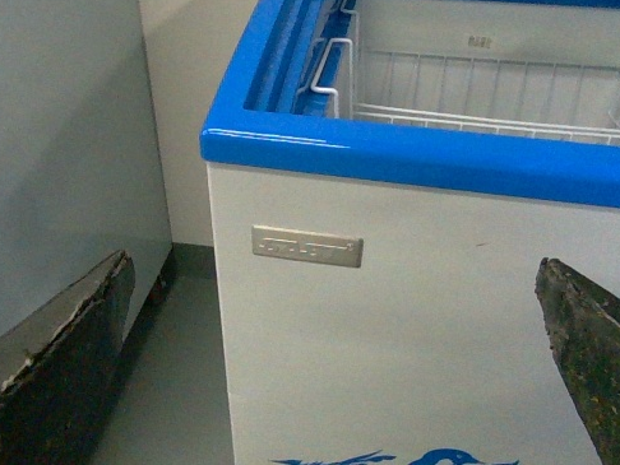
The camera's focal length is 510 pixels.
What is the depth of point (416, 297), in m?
0.338
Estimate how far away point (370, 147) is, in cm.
28.8
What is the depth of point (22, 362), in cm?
6.8
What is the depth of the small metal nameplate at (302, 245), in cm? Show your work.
True span ≈ 7.2 cm
Edge pixels: (253, 239), (362, 254)
Span in pixels = √((362 - 253)² + (254 - 239)²) = 110 px
Depth = focal length · true span / span in pixels = 510 · 7.2 / 110 = 33.4 cm
